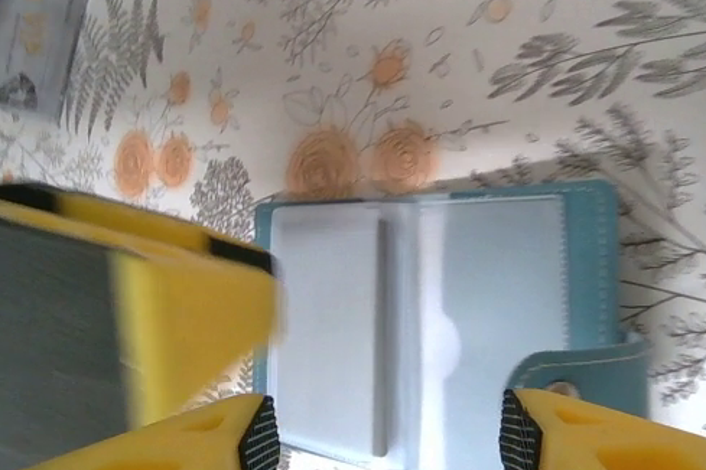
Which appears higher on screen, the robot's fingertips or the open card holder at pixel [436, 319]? The open card holder at pixel [436, 319].
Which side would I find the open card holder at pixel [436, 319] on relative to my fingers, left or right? right
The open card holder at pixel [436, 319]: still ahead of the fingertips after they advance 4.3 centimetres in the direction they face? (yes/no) Yes.
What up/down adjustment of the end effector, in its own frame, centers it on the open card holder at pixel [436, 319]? 4.8 centimetres down.
